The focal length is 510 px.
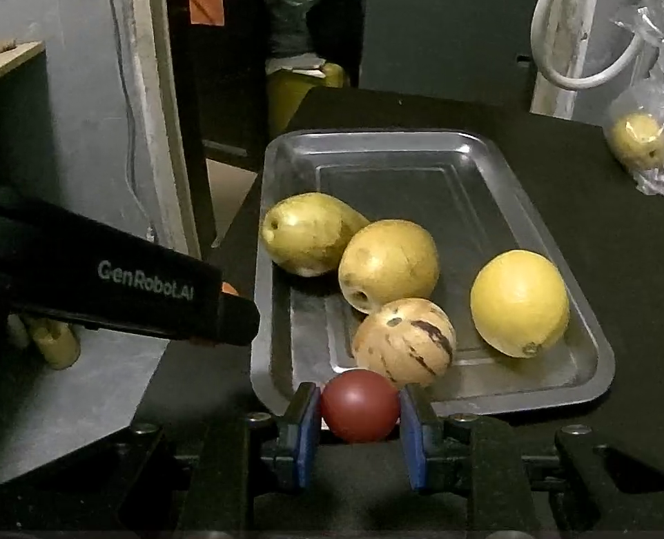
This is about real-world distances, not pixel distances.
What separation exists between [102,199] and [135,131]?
0.21 meters

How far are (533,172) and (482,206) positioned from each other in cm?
9.0

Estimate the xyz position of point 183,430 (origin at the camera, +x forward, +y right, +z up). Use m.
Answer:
(0.250, -0.077, -0.082)

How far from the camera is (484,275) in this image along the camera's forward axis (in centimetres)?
27.5

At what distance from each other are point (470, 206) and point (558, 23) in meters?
0.53

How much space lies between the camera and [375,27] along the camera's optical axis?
111.2 cm

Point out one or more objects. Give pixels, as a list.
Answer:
- dark red round fruit (359, 406)

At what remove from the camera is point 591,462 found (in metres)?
0.08

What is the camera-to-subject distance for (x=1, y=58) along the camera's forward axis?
77.8 centimetres

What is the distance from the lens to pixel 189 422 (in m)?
0.25

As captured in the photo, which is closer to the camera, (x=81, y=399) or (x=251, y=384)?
(x=251, y=384)

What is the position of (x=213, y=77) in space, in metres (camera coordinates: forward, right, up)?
(1.675, -0.416, 0.662)

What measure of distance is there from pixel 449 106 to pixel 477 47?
67.1 centimetres

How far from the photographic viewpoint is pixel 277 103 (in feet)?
5.68

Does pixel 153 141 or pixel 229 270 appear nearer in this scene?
pixel 229 270

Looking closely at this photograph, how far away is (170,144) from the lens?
976mm

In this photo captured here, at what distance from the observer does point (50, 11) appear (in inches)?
31.22

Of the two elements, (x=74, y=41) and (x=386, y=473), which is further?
(x=74, y=41)
